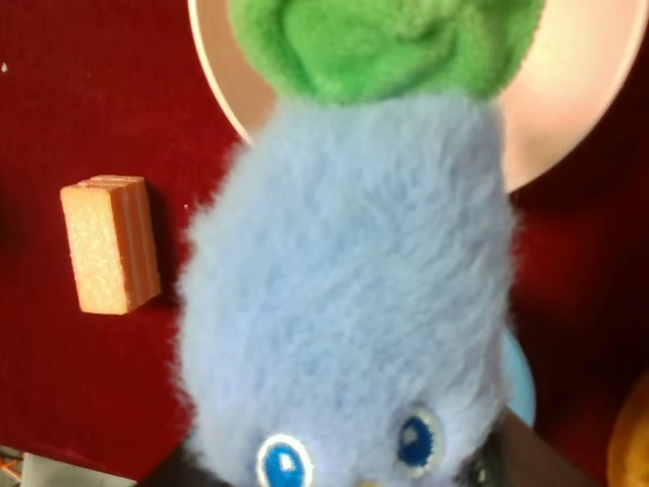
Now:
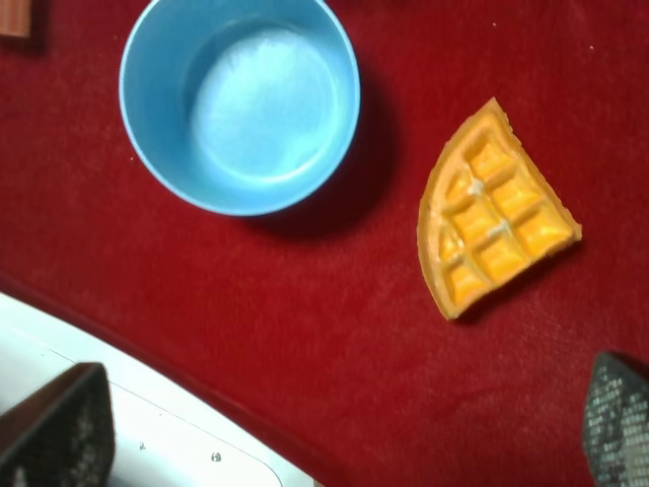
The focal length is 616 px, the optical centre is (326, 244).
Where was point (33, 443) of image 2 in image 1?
on the gripper
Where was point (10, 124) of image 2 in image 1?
[156, 374]
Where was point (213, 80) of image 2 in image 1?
hidden
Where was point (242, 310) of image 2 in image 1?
out of view
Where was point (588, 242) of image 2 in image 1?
out of view
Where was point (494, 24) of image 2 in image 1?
out of view
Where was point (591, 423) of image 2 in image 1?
out of view
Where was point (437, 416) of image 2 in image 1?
out of view
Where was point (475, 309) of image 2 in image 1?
out of view
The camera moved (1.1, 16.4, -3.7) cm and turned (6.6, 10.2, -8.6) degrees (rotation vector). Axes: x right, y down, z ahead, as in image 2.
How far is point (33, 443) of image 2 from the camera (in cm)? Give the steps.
Same point in image 1: it moves with the camera, so can't triangulate
Depth by eye ~ 8.3 cm
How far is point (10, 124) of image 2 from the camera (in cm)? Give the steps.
Same point in image 1: (156, 374)
Lens distortion: small
Corrected for the turn = (156, 374) rotated by (-6.6, -10.2, 8.6) degrees = (-2, 424)
Shift in y = 424 - 124 = 300 px
Pixels from centre = 424 - 244 = 180 px
Depth = (focal length * move down - pixels from centre * move ahead) / shift = (616 * 16.4 - 180 * (-3.7)) / 300 = (10102.4 - (-666)) / 300 = 10768.4 / 300 = 35.9 cm
